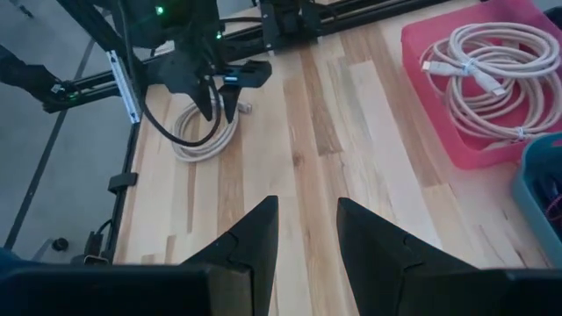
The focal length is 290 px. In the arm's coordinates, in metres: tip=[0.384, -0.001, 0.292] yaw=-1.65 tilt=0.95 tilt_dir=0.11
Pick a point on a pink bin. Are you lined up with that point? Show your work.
Pink bin: at (492, 79)
Going straight down, the gripper lands at: (349, 299)
Gap right in the image ≈ 0.214 m
Gap up in the image ≈ 0.242 m
Image right, in the arm's axes = (cos(yaw), sin(yaw)) = (cos(-1.65), sin(-1.65)) = (-0.079, -0.997)
Image up, in the arm's axes = (-sin(yaw), cos(yaw)) = (0.997, -0.079)
Move = gap right × image right + gap up × image up = 0.214 × (-0.079, -0.997) + 0.242 × (0.997, -0.079) = (0.224, -0.232) m
Goal = tip + move = (0.384, -0.001) + (0.224, -0.232) = (0.608, -0.233) m
Length of the move = √(0.224² + (-0.232)²) = 0.322 m
Lined up (within 0.02 m)? 0.322 ≥ 0.02, so no
